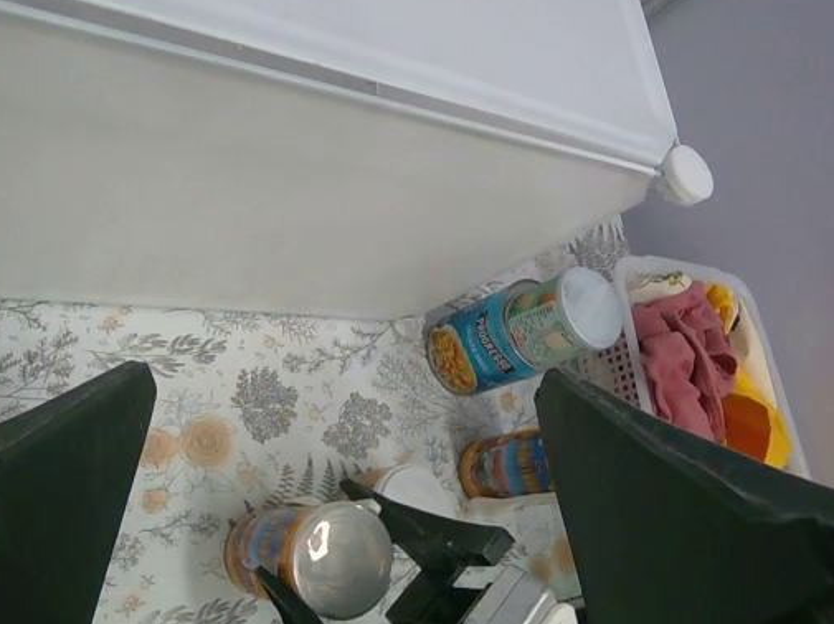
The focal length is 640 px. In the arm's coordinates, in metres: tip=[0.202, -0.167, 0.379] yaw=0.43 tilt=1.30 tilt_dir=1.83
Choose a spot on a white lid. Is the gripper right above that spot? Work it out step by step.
White lid: at (590, 306)
Where the gripper would land: (77, 499)
Offset right in the picture ≈ 0.329 m
Offset up in the picture ≈ 0.145 m
Picture right, in the arm's axes = (cos(yaw), sin(yaw)) = (cos(0.43), sin(0.43)) = (0.909, 0.417)
Picture up, in the arm's axes = (-sin(yaw), cos(yaw)) = (-0.417, 0.909)
Move = offset right · picture right + offset up · picture up = 0.329 · (0.909, 0.417) + 0.145 · (-0.417, 0.909) = (0.239, 0.269) m
New position = tip + move = (0.202, -0.167) + (0.239, 0.269) = (0.441, 0.102) m
Length of the move = √(0.239² + 0.269²) = 0.360 m
Lined up (within 0.02 m)? 0.360 ≥ 0.02, so no
